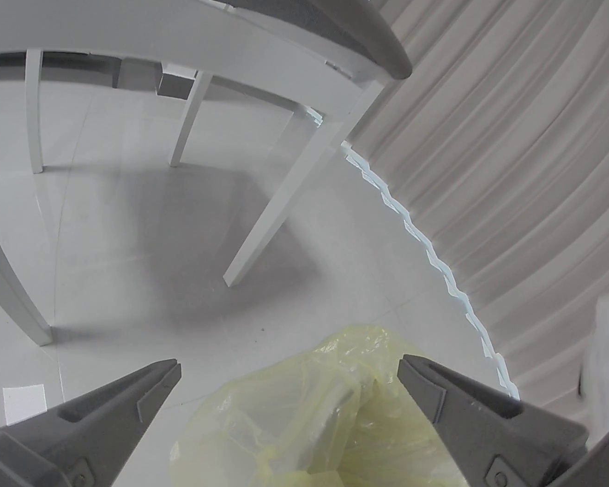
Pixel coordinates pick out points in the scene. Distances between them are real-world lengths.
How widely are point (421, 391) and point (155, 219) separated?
0.52 metres

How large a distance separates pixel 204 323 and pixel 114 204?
0.31 metres

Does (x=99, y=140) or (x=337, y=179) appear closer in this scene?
(x=99, y=140)

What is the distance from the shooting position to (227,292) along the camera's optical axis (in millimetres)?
440

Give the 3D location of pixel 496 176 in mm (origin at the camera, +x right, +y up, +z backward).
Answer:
(988, 340, -1024)

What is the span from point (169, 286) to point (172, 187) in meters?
0.27

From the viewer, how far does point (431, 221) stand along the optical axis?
4.139 feet

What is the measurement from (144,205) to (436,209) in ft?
4.34

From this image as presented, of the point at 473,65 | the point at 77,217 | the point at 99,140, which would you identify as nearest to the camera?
the point at 77,217

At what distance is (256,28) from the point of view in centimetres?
11.1

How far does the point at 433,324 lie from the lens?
0.82 meters

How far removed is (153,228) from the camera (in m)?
0.42

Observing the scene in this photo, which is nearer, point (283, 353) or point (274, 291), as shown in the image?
point (283, 353)

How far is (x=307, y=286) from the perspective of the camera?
22.61 inches

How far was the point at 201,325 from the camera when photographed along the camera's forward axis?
37.0 cm

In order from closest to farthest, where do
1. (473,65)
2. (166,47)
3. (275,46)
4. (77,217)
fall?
(166,47), (275,46), (77,217), (473,65)

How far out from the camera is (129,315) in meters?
0.31

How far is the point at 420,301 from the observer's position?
867 millimetres

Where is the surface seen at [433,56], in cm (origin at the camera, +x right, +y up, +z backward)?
(78.8, 110.8, -111.0)

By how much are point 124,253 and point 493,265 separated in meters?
1.40

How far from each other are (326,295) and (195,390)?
0.37 metres

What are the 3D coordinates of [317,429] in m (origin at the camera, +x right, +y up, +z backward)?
(0.011, -0.127, -0.139)

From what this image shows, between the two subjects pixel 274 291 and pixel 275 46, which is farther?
pixel 274 291
